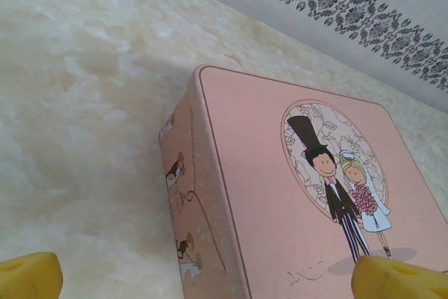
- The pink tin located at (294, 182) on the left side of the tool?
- no
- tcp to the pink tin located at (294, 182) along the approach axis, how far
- 10.9cm
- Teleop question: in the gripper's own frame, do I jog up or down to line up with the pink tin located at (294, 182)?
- down
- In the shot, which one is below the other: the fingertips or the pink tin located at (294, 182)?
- the fingertips
